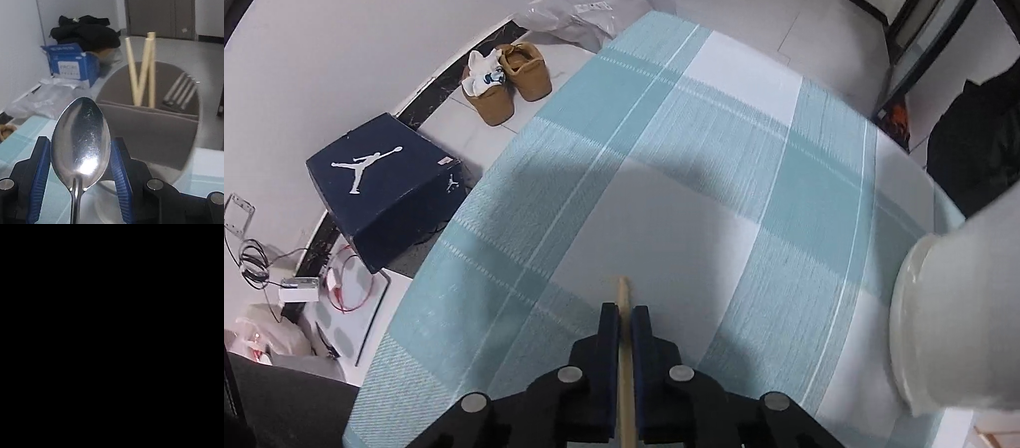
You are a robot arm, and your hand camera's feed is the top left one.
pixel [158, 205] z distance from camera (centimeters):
7.5
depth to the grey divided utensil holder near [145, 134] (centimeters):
21.4
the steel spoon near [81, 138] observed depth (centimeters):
11.9
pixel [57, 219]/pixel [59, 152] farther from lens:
pixel [57, 219]
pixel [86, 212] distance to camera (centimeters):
26.6
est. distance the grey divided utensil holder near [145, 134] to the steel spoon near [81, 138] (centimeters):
10.8
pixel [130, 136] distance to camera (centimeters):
22.3
